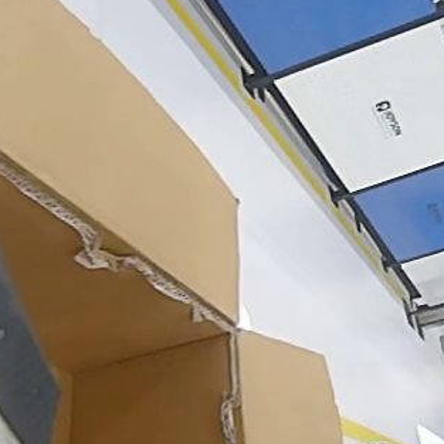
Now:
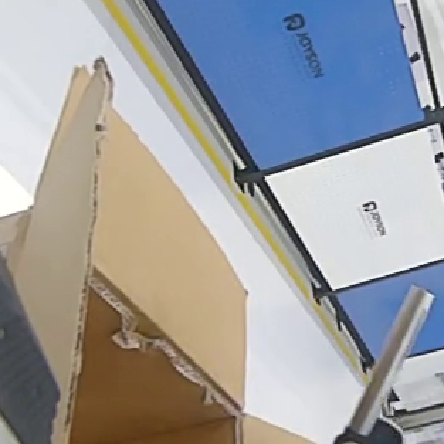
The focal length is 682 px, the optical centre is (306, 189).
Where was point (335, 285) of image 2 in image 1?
[352, 187]
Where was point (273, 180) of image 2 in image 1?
[282, 84]
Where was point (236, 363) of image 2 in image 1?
[227, 276]
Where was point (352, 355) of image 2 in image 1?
[373, 255]
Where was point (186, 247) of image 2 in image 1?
[160, 154]
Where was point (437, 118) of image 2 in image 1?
out of view
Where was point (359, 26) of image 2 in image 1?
out of view
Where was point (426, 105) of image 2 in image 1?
out of view
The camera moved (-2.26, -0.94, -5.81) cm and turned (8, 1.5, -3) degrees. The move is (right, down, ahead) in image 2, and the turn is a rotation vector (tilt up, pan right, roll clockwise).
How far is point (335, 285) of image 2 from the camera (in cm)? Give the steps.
Same point in image 1: (352, 187)
Lens distortion: small
Corrected for the turn = (352, 187) rotated by (-8, -1.5, 3) degrees = (332, 285)
Shift in x = 332 - 335 = -3 px, too small to triangulate
Estimated depth: about 455.5 cm
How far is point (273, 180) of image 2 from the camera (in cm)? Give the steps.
Same point in image 1: (282, 84)
Lens distortion: small
Corrected for the turn = (282, 84) rotated by (-8, -1.5, 3) degrees = (267, 178)
Shift in x = 267 - 273 = -6 px, too small to triangulate
Estimated depth: about 367.5 cm
